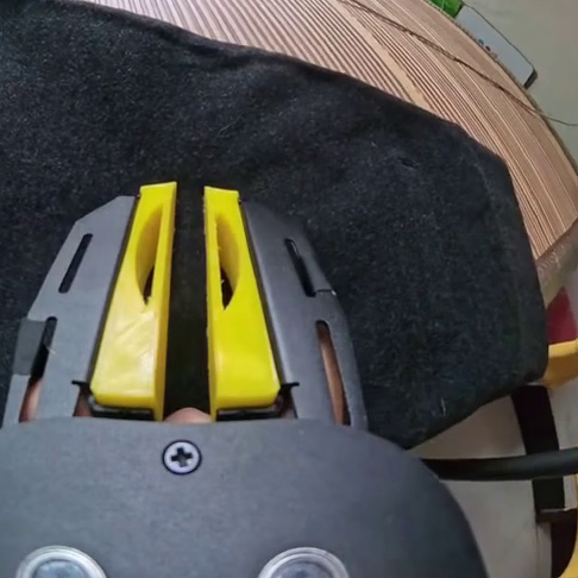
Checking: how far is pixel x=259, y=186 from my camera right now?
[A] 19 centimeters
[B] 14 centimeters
[A]
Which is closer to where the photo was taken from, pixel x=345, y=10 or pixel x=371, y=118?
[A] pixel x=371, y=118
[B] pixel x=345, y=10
[A]
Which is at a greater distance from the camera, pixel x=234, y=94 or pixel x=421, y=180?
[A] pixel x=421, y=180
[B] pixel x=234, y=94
[A]
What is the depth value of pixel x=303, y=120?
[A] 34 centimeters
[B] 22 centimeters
[B]
